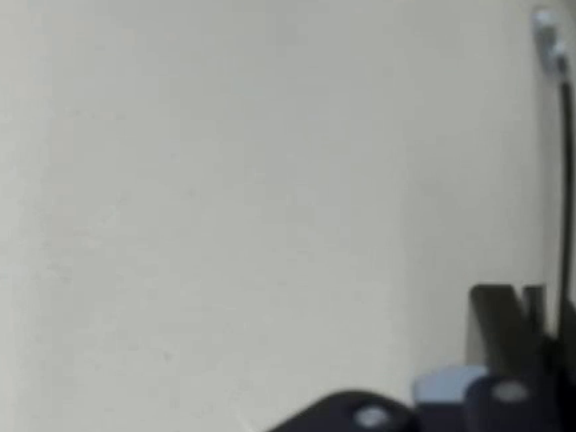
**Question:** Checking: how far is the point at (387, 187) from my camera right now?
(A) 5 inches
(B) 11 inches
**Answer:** (B)

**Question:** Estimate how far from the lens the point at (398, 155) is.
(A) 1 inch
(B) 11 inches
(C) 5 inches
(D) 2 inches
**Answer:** (B)

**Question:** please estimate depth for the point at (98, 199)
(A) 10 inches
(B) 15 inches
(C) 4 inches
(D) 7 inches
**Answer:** (A)

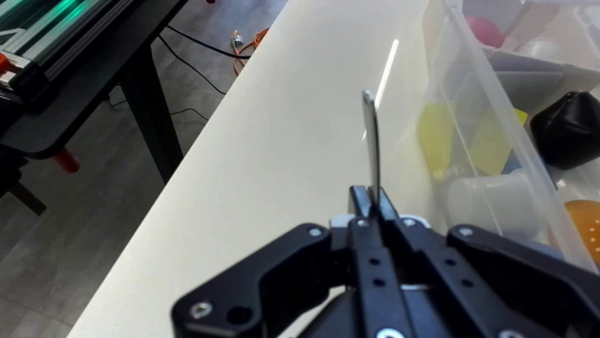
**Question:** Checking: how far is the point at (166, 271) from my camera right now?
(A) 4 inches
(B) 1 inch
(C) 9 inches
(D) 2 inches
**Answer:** (C)

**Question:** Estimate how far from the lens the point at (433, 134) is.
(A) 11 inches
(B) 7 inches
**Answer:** (A)

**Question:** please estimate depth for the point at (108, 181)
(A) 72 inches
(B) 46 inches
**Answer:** (B)

